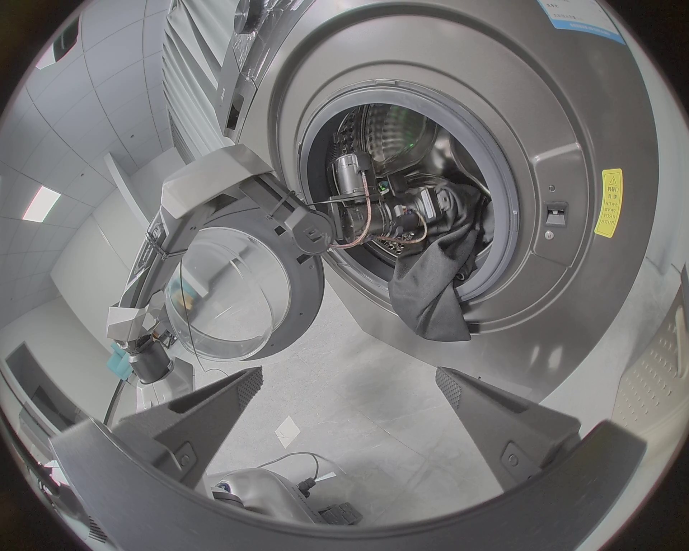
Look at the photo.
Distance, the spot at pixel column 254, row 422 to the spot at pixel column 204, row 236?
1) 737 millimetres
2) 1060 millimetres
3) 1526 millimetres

1)

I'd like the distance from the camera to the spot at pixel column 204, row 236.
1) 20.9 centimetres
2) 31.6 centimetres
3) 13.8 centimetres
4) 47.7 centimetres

2)

